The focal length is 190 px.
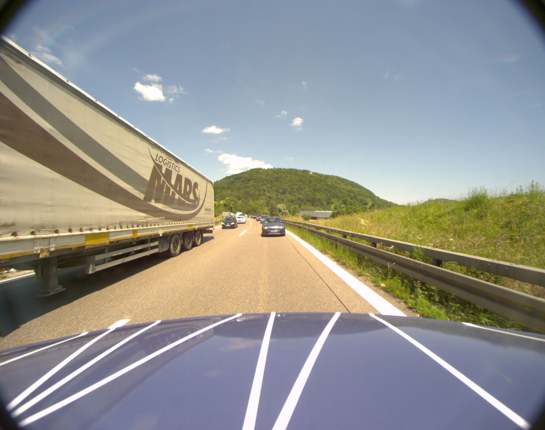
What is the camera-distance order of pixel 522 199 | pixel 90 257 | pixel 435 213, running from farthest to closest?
1. pixel 435 213
2. pixel 522 199
3. pixel 90 257

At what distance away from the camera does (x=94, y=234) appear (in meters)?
3.92

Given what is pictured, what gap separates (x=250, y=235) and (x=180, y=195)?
8834mm

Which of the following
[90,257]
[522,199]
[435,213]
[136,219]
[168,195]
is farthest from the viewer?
[435,213]

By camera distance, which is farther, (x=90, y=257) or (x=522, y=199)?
(x=522, y=199)

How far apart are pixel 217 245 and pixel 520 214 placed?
12.6 m

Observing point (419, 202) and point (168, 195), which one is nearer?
point (168, 195)

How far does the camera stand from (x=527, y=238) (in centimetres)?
564

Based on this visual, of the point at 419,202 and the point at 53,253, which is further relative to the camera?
the point at 419,202

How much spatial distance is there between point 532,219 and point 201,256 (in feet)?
37.8

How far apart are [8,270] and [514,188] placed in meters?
14.2

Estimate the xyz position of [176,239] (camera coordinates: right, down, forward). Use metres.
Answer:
(-3.89, 0.88, 7.64)

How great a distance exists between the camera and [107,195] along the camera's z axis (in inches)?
168

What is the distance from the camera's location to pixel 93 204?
3.93 meters

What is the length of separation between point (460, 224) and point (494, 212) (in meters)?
1.15

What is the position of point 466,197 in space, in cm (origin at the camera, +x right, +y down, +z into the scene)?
(969, -101, 961)

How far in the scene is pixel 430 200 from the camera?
11.3 metres

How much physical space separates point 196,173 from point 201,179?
66 cm

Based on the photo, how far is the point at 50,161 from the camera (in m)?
3.16

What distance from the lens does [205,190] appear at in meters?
11.2

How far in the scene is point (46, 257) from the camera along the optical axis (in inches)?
120

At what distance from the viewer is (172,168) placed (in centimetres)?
730

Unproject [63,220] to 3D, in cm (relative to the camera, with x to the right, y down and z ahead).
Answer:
(-365, 7, 332)
